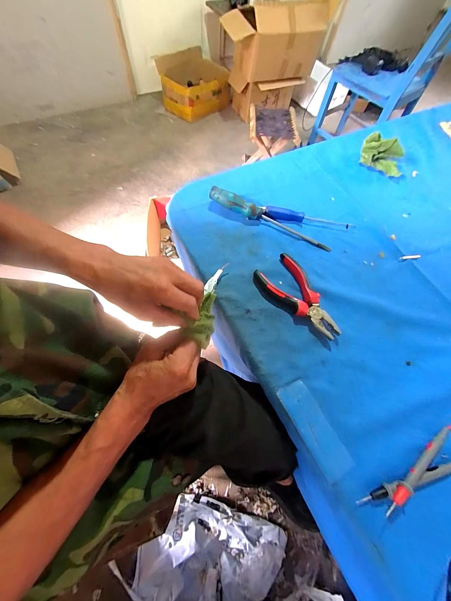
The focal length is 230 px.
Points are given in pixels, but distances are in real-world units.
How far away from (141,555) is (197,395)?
0.674 m

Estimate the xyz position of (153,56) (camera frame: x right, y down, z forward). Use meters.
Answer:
(-0.512, -1.733, 1.617)

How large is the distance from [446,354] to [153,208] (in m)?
1.176

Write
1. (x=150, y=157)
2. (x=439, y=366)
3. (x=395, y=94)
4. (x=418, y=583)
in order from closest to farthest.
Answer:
(x=418, y=583) → (x=439, y=366) → (x=395, y=94) → (x=150, y=157)

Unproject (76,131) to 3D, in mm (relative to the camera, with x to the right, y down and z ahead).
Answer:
(-1020, -1153, 1552)

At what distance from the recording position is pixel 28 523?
21.9 centimetres

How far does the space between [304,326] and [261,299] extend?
0.257ft

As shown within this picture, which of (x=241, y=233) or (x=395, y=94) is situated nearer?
(x=241, y=233)

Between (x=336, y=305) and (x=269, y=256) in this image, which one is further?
(x=269, y=256)

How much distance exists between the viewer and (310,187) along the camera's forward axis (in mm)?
509

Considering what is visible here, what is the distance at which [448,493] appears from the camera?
27.4 centimetres

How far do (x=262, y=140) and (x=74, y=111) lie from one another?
57.55 inches

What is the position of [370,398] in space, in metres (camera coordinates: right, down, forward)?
(0.200, 0.135, 0.315)

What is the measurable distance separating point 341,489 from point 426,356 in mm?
231

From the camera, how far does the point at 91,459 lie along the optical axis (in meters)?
0.253

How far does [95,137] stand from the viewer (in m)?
1.543

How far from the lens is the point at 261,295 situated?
0.374m

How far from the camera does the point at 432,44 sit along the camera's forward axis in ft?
3.390

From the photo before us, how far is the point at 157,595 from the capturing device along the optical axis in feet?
2.002

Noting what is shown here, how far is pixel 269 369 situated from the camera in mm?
323

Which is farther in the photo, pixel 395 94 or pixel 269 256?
pixel 395 94

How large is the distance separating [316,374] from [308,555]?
0.754 metres

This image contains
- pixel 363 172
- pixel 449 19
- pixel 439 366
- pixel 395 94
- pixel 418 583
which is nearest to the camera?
pixel 418 583
